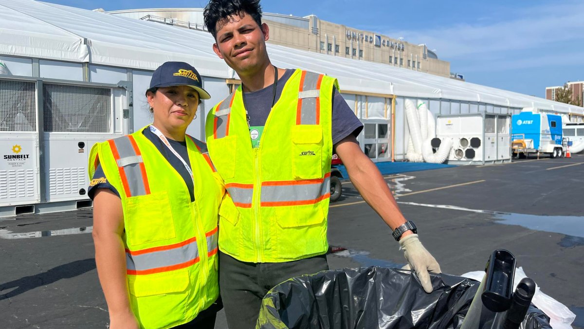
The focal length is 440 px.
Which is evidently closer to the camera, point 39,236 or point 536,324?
point 536,324

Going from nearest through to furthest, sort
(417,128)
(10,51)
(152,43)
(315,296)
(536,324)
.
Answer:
(536,324) < (315,296) < (10,51) < (152,43) < (417,128)

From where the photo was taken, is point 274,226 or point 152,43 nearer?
point 274,226

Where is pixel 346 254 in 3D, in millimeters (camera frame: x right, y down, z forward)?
(706, 1171, 5773)

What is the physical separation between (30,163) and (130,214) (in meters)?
8.54

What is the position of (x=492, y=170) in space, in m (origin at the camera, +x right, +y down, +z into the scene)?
(7.89, 0.25, 17.48)

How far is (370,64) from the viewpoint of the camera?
106 ft

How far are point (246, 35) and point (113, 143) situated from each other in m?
0.79

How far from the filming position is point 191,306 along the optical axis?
204 centimetres

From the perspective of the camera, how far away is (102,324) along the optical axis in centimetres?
370

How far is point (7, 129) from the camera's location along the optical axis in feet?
29.0

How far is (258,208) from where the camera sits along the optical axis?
198 centimetres

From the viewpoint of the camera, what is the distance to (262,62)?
6.95 ft

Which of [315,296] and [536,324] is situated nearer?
[536,324]

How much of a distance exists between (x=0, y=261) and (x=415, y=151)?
18648 millimetres

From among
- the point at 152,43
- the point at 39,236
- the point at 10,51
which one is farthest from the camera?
the point at 152,43

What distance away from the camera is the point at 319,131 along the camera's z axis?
78.4 inches

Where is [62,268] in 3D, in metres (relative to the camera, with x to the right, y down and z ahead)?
(-2.74, 1.24, 5.29)

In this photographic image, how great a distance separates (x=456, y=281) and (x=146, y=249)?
134cm

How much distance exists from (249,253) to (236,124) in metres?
0.60

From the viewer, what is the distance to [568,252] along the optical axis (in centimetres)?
583

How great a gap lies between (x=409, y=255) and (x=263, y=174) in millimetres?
727

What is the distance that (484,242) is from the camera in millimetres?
6281
